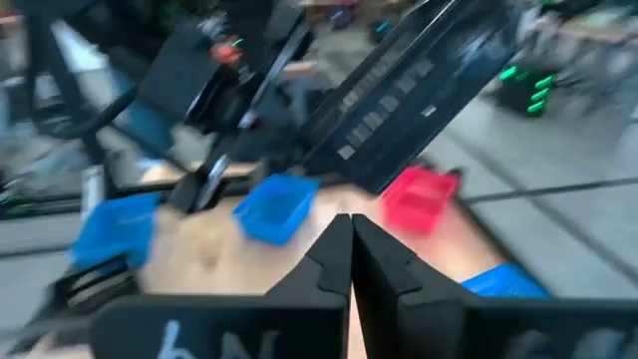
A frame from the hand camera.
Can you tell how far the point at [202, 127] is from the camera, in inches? Approx. 9.2 in
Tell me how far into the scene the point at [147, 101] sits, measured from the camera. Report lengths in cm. Approx. 21.4 cm
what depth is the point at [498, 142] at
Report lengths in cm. Approx. 291.6 cm
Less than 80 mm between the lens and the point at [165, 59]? No
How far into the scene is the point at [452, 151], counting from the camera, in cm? Approx. 281.3 cm
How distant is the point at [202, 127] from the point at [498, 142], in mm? Approx. 3202 mm
